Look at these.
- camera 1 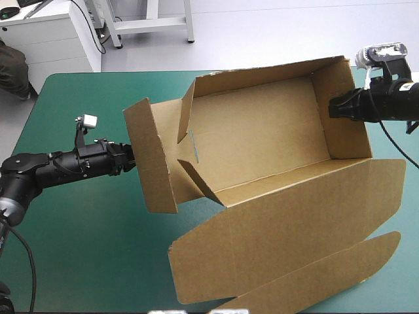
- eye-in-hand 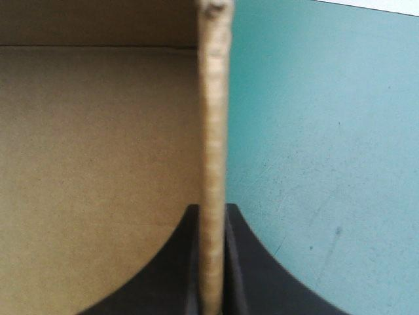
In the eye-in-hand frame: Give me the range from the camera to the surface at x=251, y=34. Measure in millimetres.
About 547mm.
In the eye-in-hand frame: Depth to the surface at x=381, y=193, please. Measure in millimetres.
About 395mm.
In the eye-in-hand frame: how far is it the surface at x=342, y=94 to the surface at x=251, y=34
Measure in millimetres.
About 185mm.
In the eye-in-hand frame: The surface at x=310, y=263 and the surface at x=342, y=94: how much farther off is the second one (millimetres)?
About 85mm.
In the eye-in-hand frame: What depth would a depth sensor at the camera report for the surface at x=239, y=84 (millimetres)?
About 508mm.
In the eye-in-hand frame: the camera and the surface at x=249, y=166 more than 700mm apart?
No.
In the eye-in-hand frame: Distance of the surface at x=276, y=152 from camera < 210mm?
No.
